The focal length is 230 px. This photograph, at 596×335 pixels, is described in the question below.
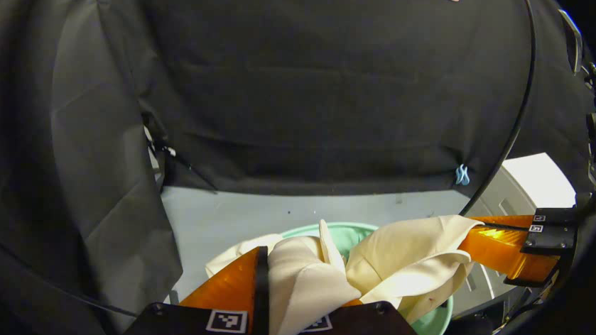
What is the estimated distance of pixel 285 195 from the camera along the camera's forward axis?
1.092 meters

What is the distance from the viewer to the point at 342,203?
109.9 cm

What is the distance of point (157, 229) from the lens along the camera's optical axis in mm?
675

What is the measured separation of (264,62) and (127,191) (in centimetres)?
69.3

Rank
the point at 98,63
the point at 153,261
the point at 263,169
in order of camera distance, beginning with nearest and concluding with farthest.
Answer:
the point at 98,63
the point at 153,261
the point at 263,169

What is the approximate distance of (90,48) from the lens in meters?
0.347

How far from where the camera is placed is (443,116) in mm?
904

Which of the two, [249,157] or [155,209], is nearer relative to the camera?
[155,209]

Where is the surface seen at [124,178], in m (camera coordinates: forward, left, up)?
(0.580, 0.555, -0.054)

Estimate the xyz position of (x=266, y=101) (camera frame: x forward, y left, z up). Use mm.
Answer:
(833, 117, 287)

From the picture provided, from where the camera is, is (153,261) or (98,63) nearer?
(98,63)

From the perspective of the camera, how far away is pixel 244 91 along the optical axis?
31.11 inches

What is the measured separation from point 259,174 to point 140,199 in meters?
0.587

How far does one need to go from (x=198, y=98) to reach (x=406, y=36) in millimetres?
857

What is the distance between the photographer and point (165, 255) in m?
0.672

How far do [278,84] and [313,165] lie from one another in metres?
0.477

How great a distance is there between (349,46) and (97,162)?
3.130 ft

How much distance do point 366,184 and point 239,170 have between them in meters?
0.659

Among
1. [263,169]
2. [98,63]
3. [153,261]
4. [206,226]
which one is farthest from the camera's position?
[263,169]

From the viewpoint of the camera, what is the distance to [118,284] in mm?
456

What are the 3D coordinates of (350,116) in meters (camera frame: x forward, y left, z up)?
(0.914, -0.225, 0.237)

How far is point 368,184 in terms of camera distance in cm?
117.1

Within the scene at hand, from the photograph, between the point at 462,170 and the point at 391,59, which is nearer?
the point at 391,59
